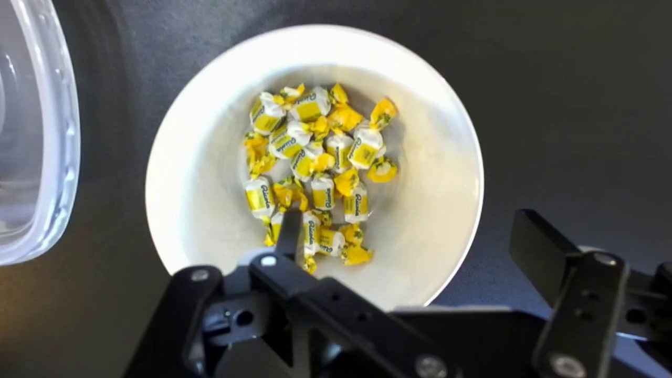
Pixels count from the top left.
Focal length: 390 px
| foreground pick, the candies near (323, 191) vs the spot at pixel (638, 137) | the candies near (323, 191) |
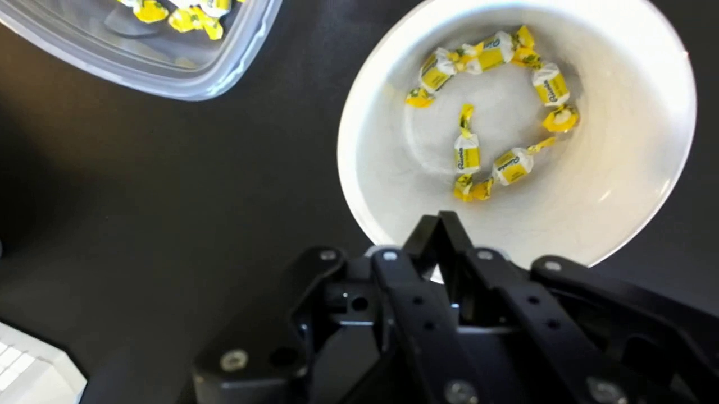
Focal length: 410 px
| foreground pick, the spot at pixel (147, 307) vs the plastic tub near (208, 92) | the plastic tub near (208, 92) |
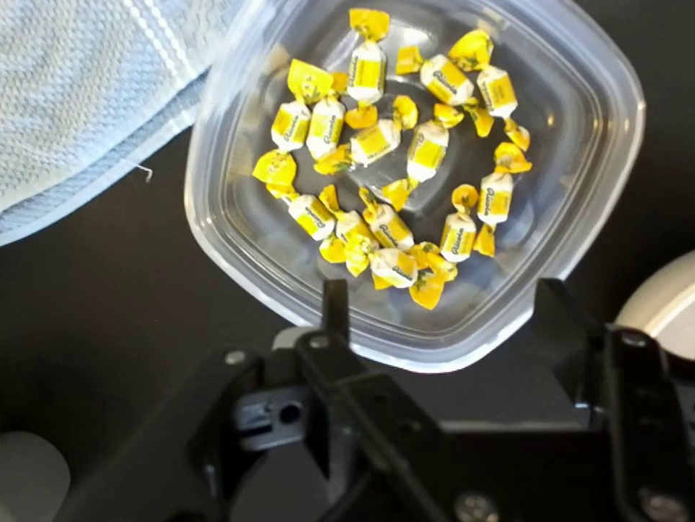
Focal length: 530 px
| foreground pick, the spot at pixel (409, 336) vs the spot at pixel (205, 368) | the spot at pixel (205, 368) |
